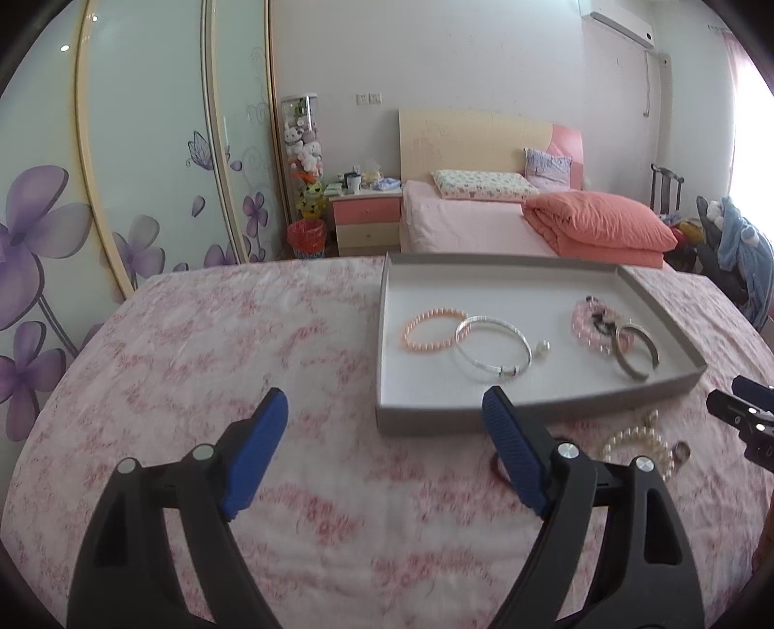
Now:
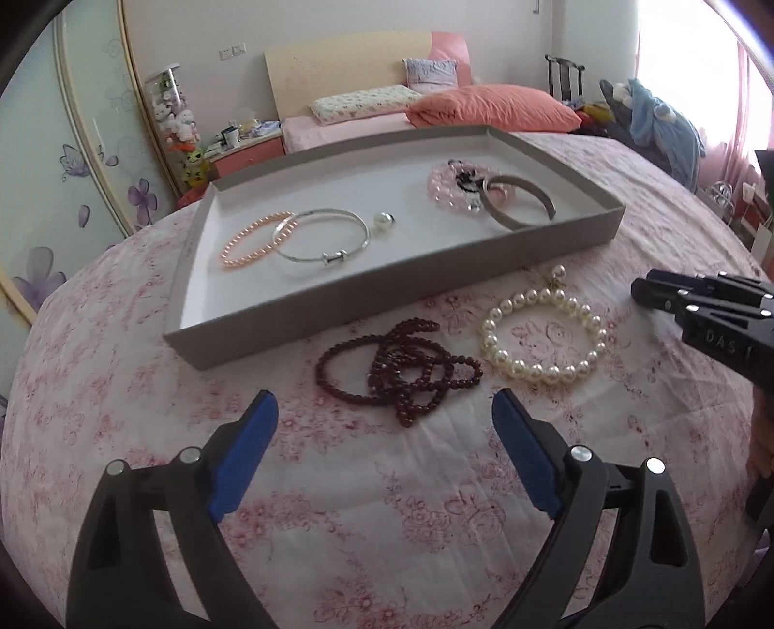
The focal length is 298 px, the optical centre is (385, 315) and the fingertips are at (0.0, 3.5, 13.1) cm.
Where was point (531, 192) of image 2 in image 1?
[644, 341]
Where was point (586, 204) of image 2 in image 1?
[680, 358]
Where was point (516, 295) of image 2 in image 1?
[626, 430]
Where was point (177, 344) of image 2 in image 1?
[386, 416]
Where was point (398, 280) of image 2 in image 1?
[563, 409]
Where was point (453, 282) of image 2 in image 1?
[587, 413]
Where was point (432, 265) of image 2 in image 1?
[582, 404]
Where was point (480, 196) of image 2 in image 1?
[611, 341]
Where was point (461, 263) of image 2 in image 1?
[597, 404]
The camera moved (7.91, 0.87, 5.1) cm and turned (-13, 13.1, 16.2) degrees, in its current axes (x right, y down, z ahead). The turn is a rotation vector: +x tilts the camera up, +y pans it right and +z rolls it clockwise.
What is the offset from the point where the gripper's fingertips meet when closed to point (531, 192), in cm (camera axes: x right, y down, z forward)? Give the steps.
In image 1: (644, 341)
Lens distortion: too large to triangulate
Depth ≈ 22.1 cm
Right of the camera ≈ 12.7 cm
Down from the camera ≈ -10.8 cm
From the fingertips = (right, down, depth) - fingertips = (12.7, -10.8, 22.1) - (0.0, 3.5, 13.1) = (12.7, -14.3, 9.0) cm
Between the fingers? no
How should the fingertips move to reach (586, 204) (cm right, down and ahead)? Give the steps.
In image 1: (680, 358)
Lens distortion: too large to triangulate
Depth ≈ 20.9 cm
Right of the camera ≈ 18.0 cm
Down from the camera ≈ -9.9 cm
From the fingertips = (right, down, depth) - fingertips = (18.0, -9.9, 20.9) - (0.0, 3.5, 13.1) = (18.0, -13.4, 7.8) cm
Between the fingers? no
